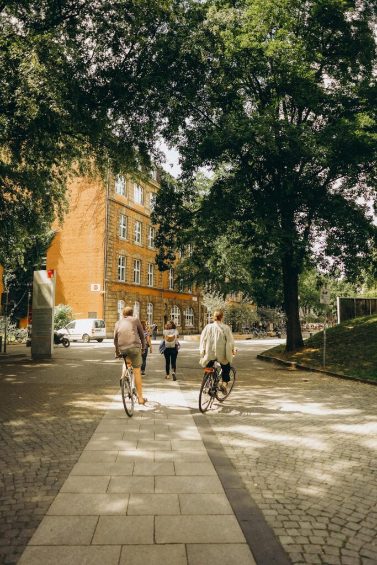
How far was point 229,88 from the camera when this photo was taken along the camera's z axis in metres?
14.7

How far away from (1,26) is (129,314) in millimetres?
9964

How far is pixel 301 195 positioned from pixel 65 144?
8654 millimetres

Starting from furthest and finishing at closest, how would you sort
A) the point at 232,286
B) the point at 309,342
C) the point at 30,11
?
the point at 232,286, the point at 309,342, the point at 30,11

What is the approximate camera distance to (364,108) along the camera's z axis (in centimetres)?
1573

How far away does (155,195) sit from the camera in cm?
1902

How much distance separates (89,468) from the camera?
435 cm

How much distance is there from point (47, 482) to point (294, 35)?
15.8m

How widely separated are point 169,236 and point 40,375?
9.28 meters

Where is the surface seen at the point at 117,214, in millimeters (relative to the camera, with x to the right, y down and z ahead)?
(-6064, -5758, 36594)

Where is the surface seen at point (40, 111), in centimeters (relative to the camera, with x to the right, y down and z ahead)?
(-353, -406, 1021)

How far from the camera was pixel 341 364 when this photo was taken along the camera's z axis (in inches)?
563

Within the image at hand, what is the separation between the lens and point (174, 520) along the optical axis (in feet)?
10.5

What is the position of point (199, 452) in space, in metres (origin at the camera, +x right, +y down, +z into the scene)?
(0.13, 1.96, 4.95)

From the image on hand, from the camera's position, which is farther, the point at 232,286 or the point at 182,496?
the point at 232,286

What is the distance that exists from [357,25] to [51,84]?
11.5m

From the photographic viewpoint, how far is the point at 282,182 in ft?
52.3

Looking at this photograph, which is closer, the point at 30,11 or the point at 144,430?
the point at 144,430

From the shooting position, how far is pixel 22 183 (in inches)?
610

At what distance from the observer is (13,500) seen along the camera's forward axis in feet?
11.8

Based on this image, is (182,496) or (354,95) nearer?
(182,496)

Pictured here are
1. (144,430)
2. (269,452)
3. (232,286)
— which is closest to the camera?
(269,452)

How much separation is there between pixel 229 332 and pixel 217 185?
9539 millimetres
